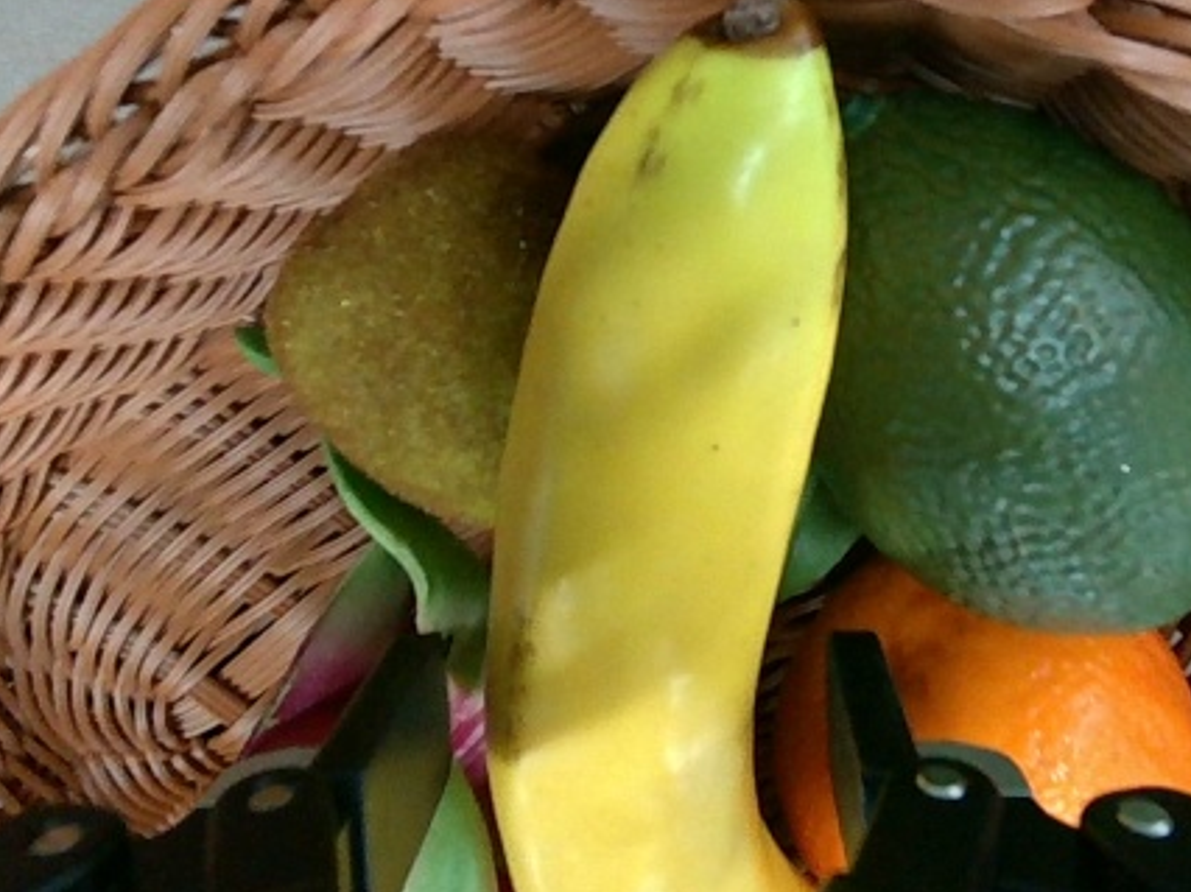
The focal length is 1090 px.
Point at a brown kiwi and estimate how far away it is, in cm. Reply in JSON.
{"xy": [409, 328], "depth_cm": 15.1}
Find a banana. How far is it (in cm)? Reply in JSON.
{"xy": [658, 448], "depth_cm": 12.3}
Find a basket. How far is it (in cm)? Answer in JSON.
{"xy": [85, 448], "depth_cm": 21.6}
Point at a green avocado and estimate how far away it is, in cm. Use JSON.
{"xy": [1047, 370], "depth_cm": 13.2}
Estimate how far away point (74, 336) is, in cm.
16.8
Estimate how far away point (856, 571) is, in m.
0.207
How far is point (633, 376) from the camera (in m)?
0.122
